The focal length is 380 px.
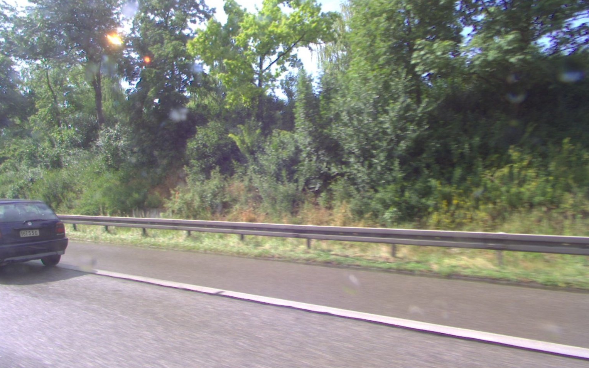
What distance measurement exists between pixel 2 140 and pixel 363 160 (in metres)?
31.1

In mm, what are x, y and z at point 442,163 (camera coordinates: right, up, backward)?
(4644, 634, -12314)

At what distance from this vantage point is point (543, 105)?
1310cm

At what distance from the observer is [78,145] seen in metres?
24.7

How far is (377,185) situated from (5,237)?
9.59 meters

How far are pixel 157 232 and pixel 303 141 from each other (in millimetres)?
6258

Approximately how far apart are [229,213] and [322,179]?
376 centimetres

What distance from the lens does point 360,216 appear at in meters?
12.1

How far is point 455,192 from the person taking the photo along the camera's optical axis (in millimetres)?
11088

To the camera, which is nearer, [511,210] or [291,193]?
[511,210]

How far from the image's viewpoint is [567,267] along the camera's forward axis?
706 centimetres

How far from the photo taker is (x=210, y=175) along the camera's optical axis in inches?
644

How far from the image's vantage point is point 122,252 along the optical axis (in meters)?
9.61

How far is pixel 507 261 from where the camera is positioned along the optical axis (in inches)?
351

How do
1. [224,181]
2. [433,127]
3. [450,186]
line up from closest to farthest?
1. [450,186]
2. [433,127]
3. [224,181]

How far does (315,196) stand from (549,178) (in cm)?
694

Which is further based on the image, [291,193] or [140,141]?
[140,141]

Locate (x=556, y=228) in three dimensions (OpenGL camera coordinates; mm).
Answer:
(6387, -1048, -9692)

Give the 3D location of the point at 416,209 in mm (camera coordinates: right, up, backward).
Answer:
(3515, -716, -11198)

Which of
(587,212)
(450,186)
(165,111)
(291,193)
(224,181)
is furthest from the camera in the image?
(165,111)

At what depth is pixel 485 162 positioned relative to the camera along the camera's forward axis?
457 inches

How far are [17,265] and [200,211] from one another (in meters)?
7.54

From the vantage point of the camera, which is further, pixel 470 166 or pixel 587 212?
pixel 470 166
